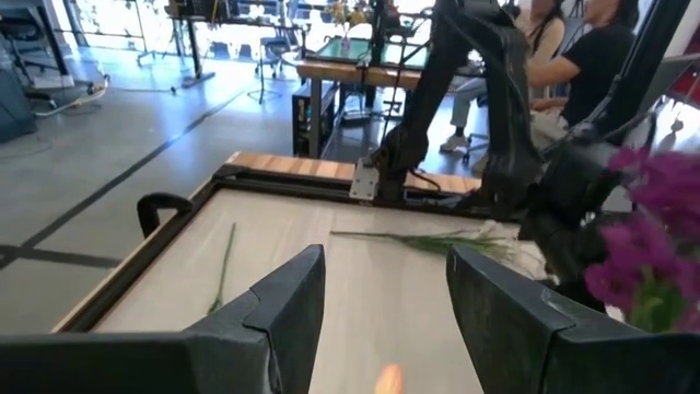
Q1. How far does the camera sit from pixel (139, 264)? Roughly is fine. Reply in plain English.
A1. I'd say 0.5 m.

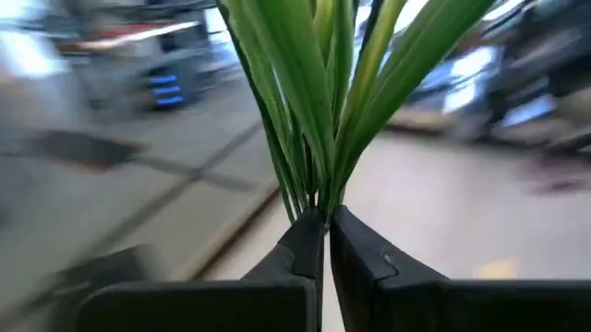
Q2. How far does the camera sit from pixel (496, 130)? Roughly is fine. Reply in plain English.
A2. I'd say 0.7 m.

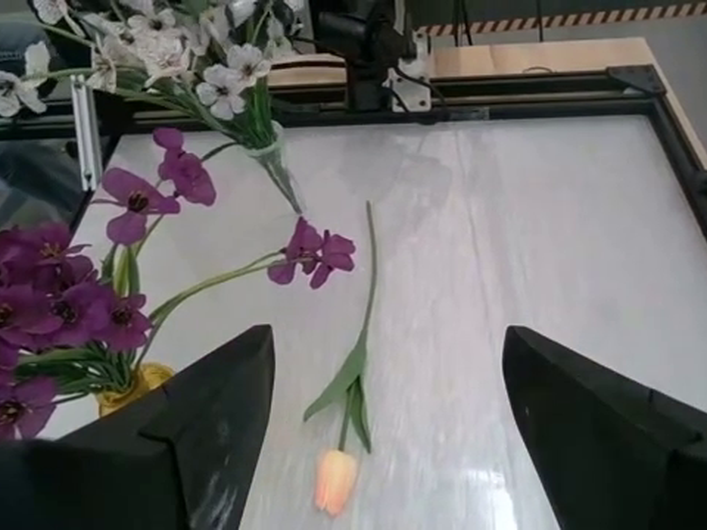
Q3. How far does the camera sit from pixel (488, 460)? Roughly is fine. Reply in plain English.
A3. I'd say 0.4 m.

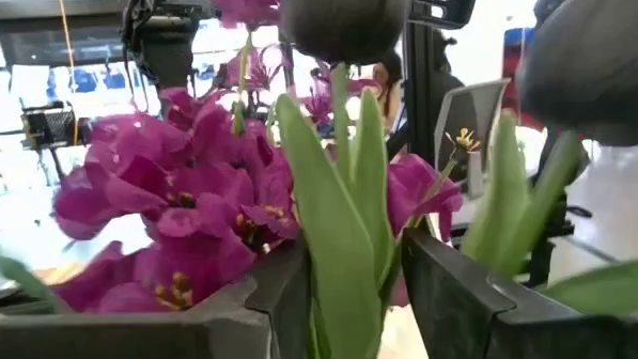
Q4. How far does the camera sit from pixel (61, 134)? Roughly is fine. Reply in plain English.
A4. I'd say 3.5 m.

